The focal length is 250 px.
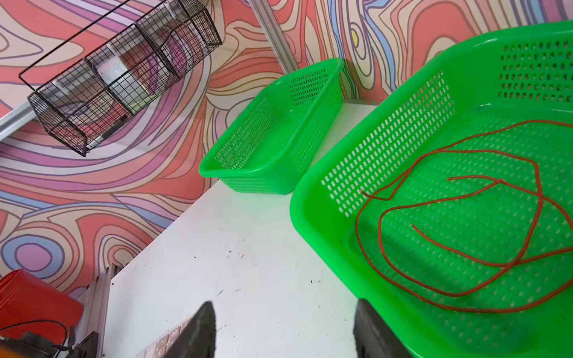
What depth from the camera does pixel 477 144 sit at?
35.6 cm

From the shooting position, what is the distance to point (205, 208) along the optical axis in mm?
635

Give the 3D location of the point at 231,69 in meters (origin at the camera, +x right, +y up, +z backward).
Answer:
(-0.159, 0.294, -0.712)

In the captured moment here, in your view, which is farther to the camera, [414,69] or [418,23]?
[414,69]

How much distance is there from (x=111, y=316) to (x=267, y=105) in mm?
594

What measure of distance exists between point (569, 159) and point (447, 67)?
183mm

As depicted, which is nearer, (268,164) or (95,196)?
(268,164)

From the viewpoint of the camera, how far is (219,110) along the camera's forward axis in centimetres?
72.8

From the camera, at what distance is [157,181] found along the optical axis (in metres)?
0.696

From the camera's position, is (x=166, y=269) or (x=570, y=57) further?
(x=166, y=269)

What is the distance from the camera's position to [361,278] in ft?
0.698

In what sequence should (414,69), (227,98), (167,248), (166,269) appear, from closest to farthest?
1. (414,69)
2. (166,269)
3. (167,248)
4. (227,98)

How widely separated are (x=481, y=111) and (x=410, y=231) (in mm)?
226

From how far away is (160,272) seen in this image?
54.9 centimetres

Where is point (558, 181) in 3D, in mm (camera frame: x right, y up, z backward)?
(291, -2, -275)

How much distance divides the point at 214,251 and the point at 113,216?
1.178ft

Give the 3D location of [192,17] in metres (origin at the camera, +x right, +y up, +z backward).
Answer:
(-0.218, 0.350, -0.568)

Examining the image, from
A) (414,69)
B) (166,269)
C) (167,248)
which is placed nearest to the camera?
(414,69)

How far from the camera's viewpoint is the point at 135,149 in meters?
0.649

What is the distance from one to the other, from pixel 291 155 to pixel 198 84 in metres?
0.399

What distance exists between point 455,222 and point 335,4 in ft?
1.521

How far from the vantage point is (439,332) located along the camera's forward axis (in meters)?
0.242

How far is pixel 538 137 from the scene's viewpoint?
31.9 cm
